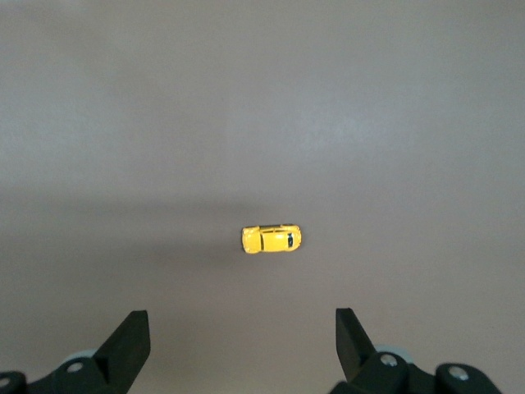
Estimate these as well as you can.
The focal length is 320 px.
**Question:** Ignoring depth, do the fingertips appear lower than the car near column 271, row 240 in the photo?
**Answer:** Yes.

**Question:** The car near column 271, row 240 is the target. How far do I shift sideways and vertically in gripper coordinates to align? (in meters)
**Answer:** Right: 0.026 meters; down: 0.057 meters.

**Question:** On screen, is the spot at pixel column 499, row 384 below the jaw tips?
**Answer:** Yes.

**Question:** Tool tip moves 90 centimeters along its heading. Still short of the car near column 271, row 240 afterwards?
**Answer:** No.

